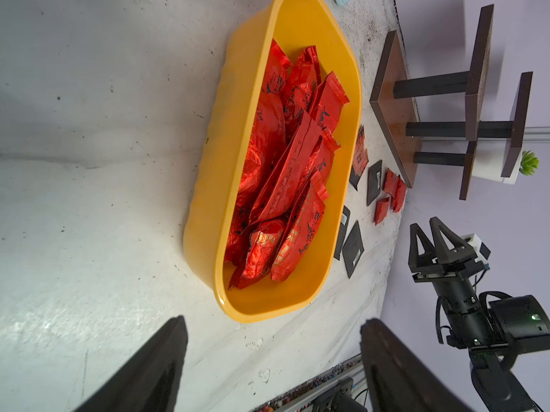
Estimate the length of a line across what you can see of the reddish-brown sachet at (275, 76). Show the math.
Actual size: about 4.0 cm
Opposite edges: (272, 93), (282, 50)
Size in pixels = sqrt((282 - 272)^2 + (93 - 50)^2) = 44 px
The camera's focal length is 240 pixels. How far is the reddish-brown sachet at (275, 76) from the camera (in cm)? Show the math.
Distance = focal length * actual size / size in pixels = 240 * 4.0 / 44 = 21.8 cm
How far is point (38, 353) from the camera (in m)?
0.14
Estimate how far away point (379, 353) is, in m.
0.08
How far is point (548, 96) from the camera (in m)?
0.57
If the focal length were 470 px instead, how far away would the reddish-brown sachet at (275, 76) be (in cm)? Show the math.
Distance = focal length * actual size / size in pixels = 470 * 4.0 / 44 = 42.7 cm
